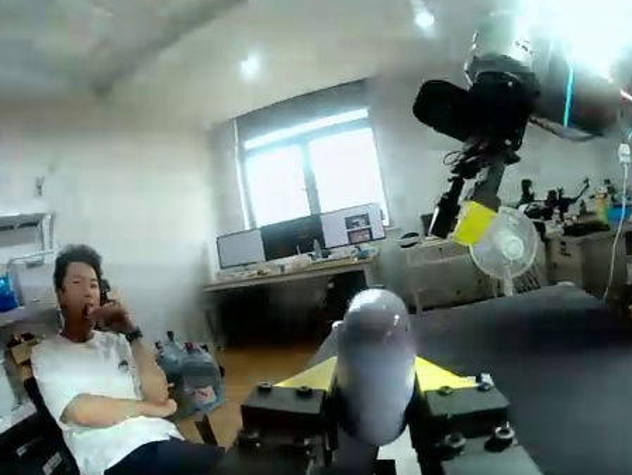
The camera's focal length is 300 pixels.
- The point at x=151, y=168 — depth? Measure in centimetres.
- around 243.3 centimetres
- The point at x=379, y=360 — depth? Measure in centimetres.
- around 7.3 centimetres
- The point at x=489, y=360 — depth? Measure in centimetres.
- around 40.4 centimetres
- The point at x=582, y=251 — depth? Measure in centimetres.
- around 107.3 centimetres
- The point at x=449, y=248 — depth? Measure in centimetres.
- around 225.0 centimetres
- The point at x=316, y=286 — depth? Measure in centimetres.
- around 308.6 centimetres
